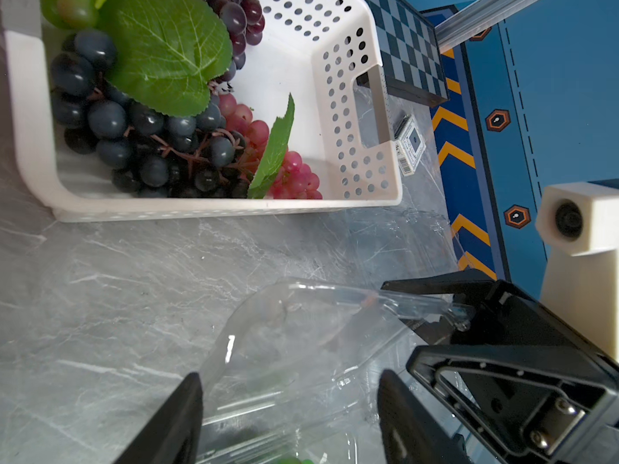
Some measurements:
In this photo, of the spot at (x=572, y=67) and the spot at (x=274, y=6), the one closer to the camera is the spot at (x=274, y=6).
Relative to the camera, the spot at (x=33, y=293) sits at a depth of 15.4 centimetres.
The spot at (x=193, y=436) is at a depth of 8.5 centimetres.
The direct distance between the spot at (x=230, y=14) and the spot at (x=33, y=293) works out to 19.9 centimetres.
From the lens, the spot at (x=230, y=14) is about 18.7 centimetres away.
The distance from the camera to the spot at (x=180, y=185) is 18.6 centimetres.
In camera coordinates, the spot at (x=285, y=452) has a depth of 25.7 centimetres.
